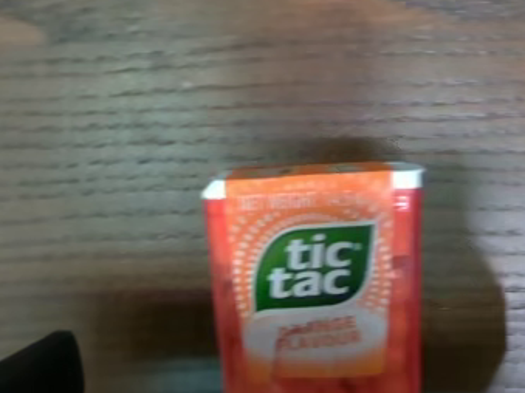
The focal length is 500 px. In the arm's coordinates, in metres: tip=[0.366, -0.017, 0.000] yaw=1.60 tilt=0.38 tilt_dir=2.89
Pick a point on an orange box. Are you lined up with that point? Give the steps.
Orange box: at (315, 313)
Spot straight below the gripper: (297, 367)
Error right in the picture ≈ 0.003 m
Error up in the picture ≈ 0.013 m
Picture right, in the arm's axes = (cos(yaw), sin(yaw)) = (cos(1.60), sin(1.60)) = (-0.029, 1.000)
Picture up, in the arm's axes = (-sin(yaw), cos(yaw)) = (-1.000, -0.029)
Move = error right × picture right + error up × picture up = 0.003 × (-0.029, 1.000) + 0.013 × (-1.000, -0.029) = (-0.013, 0.003) m
Goal = tip + move = (0.366, -0.017) + (-0.013, 0.003) = (0.353, -0.014) m
Distance to move = √((-0.013)² + 0.003²) = 0.013 m
Lined up (within 0.02 m)? 0.013 < 0.02, so yes
